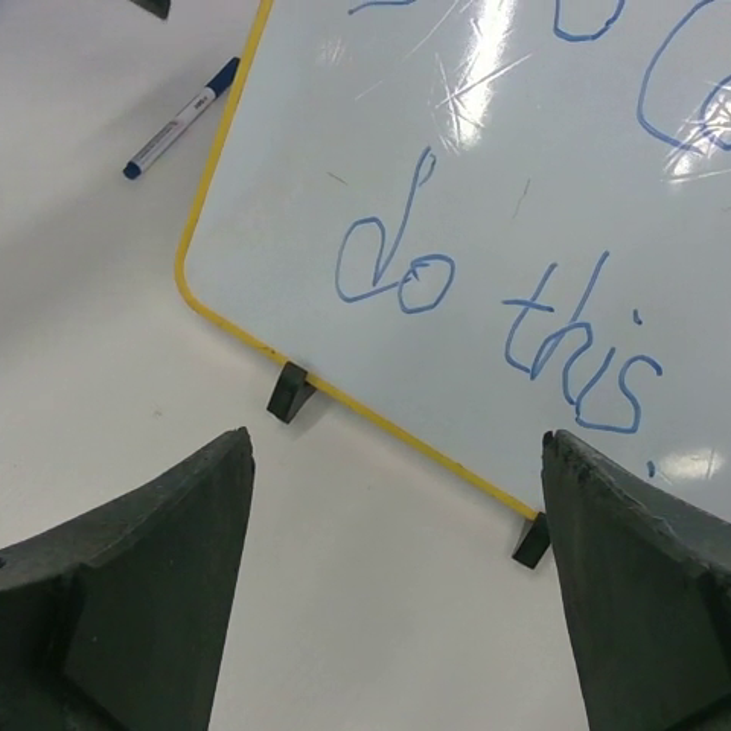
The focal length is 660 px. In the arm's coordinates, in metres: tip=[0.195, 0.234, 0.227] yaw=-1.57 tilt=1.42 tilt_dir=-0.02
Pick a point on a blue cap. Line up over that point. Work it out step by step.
Blue cap: pixel (215, 82)
Spot straight below the gripper: (337, 614)
Gap right in the picture ≈ -0.114 m
Gap up in the picture ≈ 0.382 m
Picture right, in the arm's axes = (cos(yaw), sin(yaw)) = (cos(-1.57), sin(-1.57)) = (0.001, -1.000)
Picture up, in the arm's axes = (-sin(yaw), cos(yaw)) = (1.000, 0.001)
Move = gap right × picture right + gap up × picture up = -0.114 × (0.001, -1.000) + 0.382 × (1.000, 0.001) = (0.382, 0.114) m
Goal = tip + move = (0.195, 0.234) + (0.382, 0.114) = (0.577, 0.348) m
Distance to move = √(0.382² + 0.114²) = 0.399 m
Lined up before the move (within 0.02 m)? 0.399 ≥ 0.02, so no
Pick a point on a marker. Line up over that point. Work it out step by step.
Marker: pixel (175, 125)
Spot straight below the gripper: (337, 614)
Gap right in the picture ≈ -0.135 m
Gap up in the picture ≈ 0.331 m
Picture right, in the arm's axes = (cos(yaw), sin(yaw)) = (cos(-1.57), sin(-1.57)) = (0.001, -1.000)
Picture up, in the arm's axes = (-sin(yaw), cos(yaw)) = (1.000, 0.001)
Move = gap right × picture right + gap up × picture up = -0.135 × (0.001, -1.000) + 0.331 × (1.000, 0.001) = (0.331, 0.135) m
Goal = tip + move = (0.195, 0.234) + (0.331, 0.135) = (0.526, 0.369) m
Distance to move = √(0.331² + 0.135²) = 0.357 m
Lined up before the move (within 0.02 m)? 0.357 ≥ 0.02, so no
